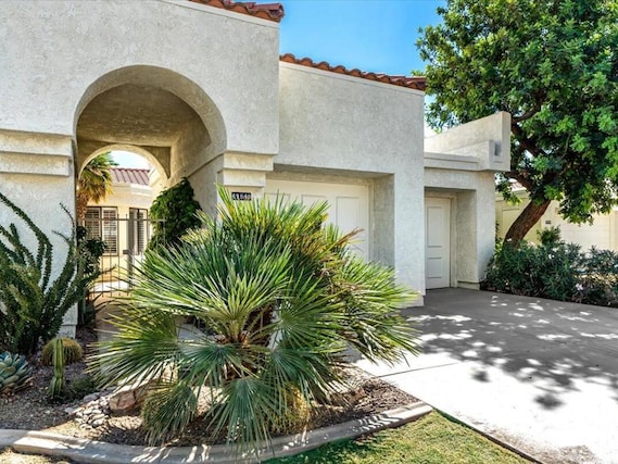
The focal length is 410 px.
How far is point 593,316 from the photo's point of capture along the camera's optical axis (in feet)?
31.1

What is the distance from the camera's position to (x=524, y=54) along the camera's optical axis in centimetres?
1262

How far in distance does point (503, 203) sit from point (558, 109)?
11.0 m

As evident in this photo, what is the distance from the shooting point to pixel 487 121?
13.3 m

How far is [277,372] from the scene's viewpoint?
3583mm

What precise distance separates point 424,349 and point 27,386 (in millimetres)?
5654

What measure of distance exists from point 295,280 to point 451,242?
1112 cm

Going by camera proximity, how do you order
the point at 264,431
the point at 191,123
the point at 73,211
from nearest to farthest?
the point at 264,431
the point at 73,211
the point at 191,123

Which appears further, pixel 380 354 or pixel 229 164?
pixel 229 164

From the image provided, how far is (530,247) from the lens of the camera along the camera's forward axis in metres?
13.0

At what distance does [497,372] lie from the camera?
5739 mm

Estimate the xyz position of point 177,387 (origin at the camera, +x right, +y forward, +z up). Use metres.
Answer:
(-1.15, 3.54, -1.35)

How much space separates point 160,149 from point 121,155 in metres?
13.2

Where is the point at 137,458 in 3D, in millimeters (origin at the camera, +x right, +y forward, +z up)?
(-1486, 3514, -1955)

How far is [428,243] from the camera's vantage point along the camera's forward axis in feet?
44.6

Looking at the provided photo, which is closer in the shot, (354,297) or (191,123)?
(354,297)

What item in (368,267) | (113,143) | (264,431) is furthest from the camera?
(113,143)

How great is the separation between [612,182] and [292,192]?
11.2m

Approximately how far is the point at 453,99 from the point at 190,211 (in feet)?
36.6

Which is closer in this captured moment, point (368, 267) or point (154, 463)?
point (154, 463)

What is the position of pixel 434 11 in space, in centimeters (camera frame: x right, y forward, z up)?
(494, 1590, 865)

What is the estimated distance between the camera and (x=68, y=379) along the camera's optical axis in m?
5.14

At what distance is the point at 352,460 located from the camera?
3595mm
